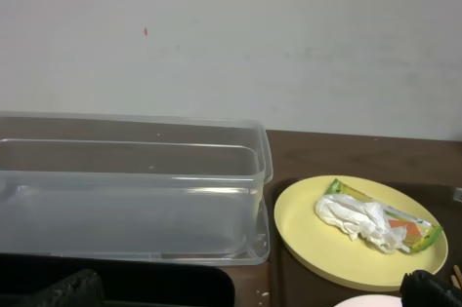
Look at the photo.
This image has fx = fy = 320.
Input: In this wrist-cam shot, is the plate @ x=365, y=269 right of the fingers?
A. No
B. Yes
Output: B
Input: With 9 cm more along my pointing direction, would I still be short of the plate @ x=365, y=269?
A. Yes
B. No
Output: A
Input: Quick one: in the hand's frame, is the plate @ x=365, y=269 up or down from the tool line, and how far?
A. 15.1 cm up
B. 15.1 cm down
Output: B
